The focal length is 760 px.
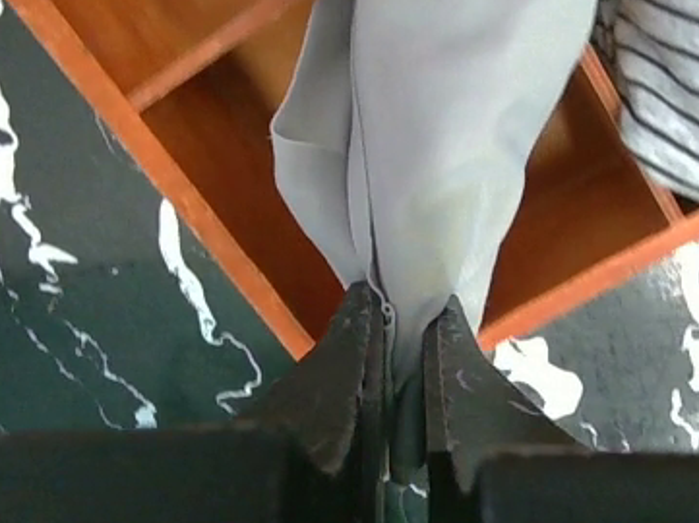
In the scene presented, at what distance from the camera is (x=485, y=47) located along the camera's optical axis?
0.413 feet

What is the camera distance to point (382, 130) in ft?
0.412

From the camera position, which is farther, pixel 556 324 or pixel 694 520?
pixel 556 324

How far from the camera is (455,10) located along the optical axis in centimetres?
12.8

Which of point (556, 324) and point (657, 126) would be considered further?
point (556, 324)

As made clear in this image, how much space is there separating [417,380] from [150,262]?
0.122 metres

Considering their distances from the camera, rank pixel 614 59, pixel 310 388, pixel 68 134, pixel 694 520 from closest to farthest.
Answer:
1. pixel 694 520
2. pixel 310 388
3. pixel 614 59
4. pixel 68 134

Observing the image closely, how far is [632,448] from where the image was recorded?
0.033m

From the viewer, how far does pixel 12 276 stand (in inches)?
8.98

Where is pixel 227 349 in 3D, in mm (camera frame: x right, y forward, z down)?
(-36, 234, 26)

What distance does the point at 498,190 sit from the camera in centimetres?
12.2

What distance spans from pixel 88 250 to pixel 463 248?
0.138 metres

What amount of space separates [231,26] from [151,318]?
0.370 feet

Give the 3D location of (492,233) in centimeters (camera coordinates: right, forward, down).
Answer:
(2.4, 12.6, -0.5)

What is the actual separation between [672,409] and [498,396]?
0.552ft

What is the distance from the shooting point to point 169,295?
227 millimetres

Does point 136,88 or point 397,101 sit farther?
point 136,88

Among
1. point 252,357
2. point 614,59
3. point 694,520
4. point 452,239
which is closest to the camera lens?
point 694,520

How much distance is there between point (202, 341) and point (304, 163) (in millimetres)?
110

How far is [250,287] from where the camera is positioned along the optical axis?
0.167 m

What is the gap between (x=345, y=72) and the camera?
0.140m

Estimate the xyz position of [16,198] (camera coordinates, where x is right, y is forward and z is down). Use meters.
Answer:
(-0.092, 0.217, -0.018)

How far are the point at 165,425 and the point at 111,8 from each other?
0.134 metres
